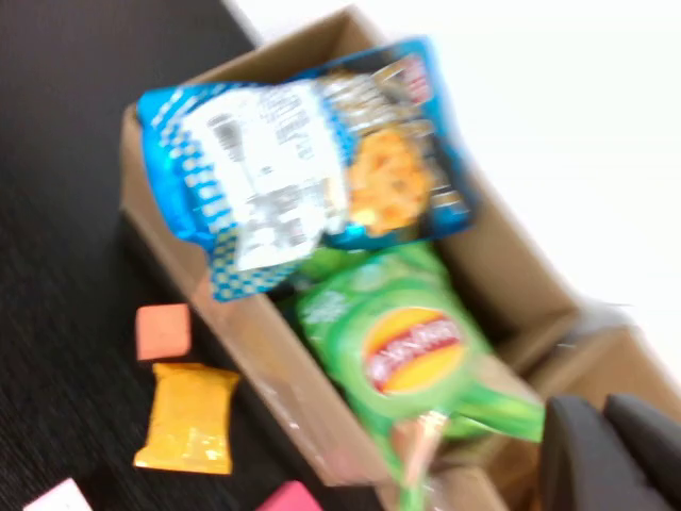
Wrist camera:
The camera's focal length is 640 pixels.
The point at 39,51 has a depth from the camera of 0.633 metres.
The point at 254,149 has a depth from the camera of 0.437 metres.
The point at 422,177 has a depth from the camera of 0.531 metres.
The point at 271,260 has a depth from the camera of 0.456 metres.
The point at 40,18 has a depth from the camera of 0.645 metres.
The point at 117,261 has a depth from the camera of 0.593 metres.
